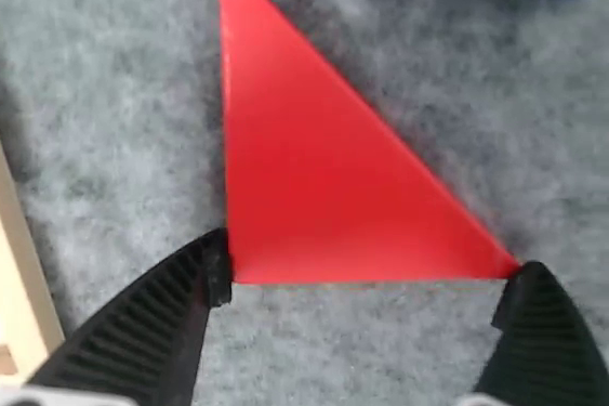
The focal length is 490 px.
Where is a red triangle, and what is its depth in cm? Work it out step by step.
Position in the image: (333, 201)
Opposite edges: (229, 245), (371, 110)
Size in pixels = √((371 - 229)² + (245 - 110)²) = 196 px
Actual size ≈ 4.3 cm
Depth = focal length × actual size / size in pixels = 490 × 4.3 / 196 = 10.8 cm
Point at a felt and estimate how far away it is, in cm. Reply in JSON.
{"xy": [88, 3], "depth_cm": 9.8}
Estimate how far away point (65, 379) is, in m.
0.079
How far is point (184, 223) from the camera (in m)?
0.119
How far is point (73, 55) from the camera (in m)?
0.103
